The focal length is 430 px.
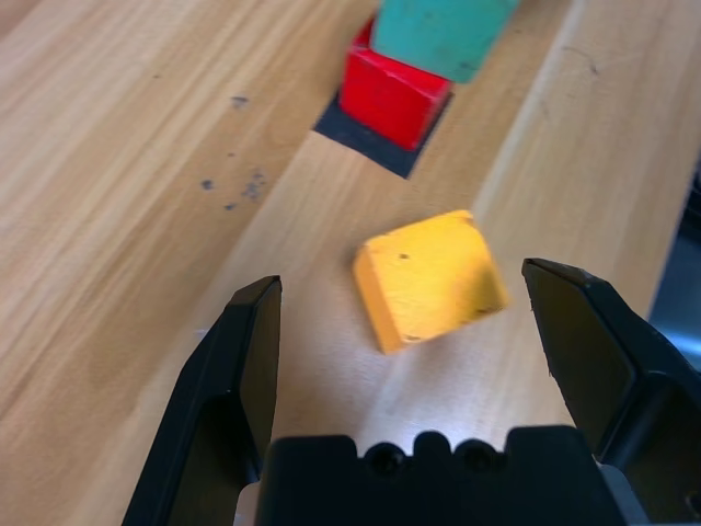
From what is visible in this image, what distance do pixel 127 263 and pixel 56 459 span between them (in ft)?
0.24

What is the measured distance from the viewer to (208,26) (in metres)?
0.20

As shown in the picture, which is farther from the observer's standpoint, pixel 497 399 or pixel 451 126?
pixel 451 126

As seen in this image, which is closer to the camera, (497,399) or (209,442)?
(209,442)

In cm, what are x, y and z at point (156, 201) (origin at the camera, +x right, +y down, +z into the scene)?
(-8.2, -2.6, 18.0)

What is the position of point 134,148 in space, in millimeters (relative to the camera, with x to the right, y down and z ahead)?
(-93, -50, 184)

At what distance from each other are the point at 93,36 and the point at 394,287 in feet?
0.59

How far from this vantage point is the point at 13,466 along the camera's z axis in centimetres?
15.0

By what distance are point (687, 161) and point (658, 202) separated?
30mm

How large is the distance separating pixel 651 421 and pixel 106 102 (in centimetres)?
21.9

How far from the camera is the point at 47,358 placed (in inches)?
6.30

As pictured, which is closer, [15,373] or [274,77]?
[15,373]

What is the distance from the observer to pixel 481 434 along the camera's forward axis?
17.0 centimetres

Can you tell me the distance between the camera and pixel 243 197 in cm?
18.4

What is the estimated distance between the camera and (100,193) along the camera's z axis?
0.18 meters

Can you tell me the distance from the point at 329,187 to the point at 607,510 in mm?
157

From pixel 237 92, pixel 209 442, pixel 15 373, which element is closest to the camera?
pixel 209 442

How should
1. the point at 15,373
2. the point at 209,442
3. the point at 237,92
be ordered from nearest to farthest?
1. the point at 209,442
2. the point at 15,373
3. the point at 237,92

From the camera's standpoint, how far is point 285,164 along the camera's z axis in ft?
0.62

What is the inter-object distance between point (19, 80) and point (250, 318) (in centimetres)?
17.8

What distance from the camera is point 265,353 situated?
100mm

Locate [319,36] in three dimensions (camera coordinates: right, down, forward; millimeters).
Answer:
(-15, -110, 208)

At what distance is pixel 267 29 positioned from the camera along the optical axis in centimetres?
20.6
